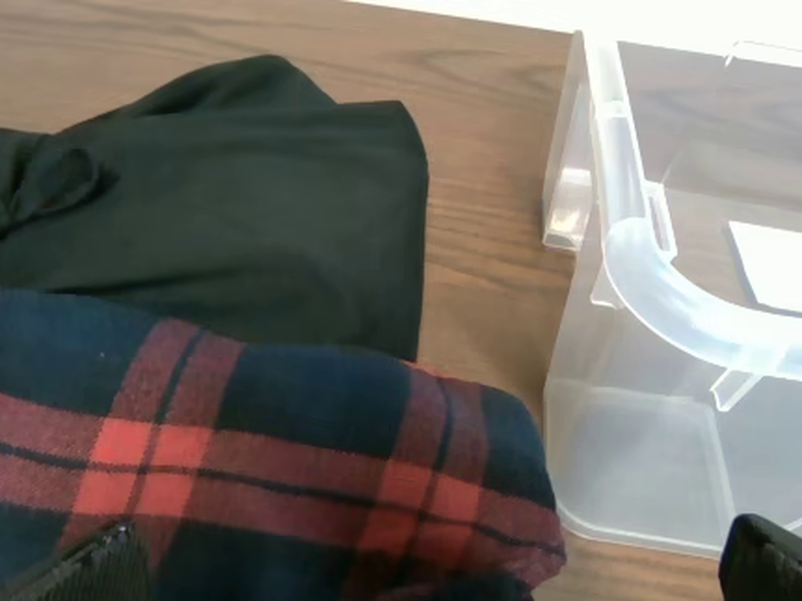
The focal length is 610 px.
Give the two-axis move, ignoring depth, that centers the gripper on the black garment at column 218, row 207. Give it in cm. Return JSON. Positive means right and up. Answer: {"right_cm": -8.4, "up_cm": 1.0}
If I wanted my jaws lined up with the plaid cloth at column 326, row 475, how far would I slide sideways? Give it in cm. Return JSON. Positive means right. Answer: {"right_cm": -2.6}
If I'm looking through this camera, how far away is the black garment at column 218, row 207? Give it in cm. Return JSON. Answer: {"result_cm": 24.9}
Would the gripper still be short of the plaid cloth after advancing 10 cm in the direction it points? Return JSON. Answer: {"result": false}
